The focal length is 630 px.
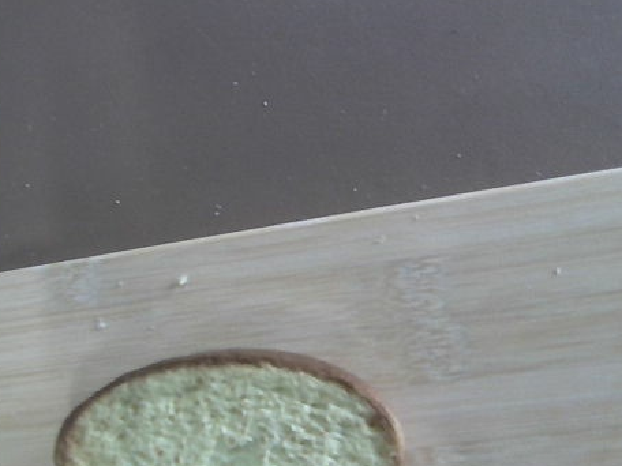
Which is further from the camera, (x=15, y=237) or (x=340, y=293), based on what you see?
(x=15, y=237)

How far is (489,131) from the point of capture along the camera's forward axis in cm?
21.8

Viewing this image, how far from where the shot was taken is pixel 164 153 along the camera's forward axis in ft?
0.749

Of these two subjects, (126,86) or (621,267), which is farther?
(126,86)

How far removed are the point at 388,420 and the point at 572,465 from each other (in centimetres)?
5.6

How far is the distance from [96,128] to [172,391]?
0.332ft

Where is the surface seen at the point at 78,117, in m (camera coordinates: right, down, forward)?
(-0.088, -0.044, 0.232)

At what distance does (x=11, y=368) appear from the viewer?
0.702ft

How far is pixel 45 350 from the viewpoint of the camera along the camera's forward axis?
213 millimetres

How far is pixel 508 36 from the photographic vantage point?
0.716 feet

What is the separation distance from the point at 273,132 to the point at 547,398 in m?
0.124

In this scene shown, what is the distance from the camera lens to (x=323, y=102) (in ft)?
0.733

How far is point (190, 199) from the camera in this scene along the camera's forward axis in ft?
0.743

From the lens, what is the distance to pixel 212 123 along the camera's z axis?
227mm

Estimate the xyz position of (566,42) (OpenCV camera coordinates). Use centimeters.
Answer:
(8.5, -6.4, 21.6)

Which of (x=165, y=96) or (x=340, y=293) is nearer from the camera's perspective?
(x=340, y=293)

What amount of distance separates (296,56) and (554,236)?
10.6 centimetres

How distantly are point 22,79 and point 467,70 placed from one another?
0.165m

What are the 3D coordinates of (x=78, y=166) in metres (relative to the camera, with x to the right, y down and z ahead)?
(-0.087, -0.025, 0.231)

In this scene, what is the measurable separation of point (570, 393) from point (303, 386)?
82 millimetres

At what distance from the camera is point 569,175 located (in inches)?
8.45
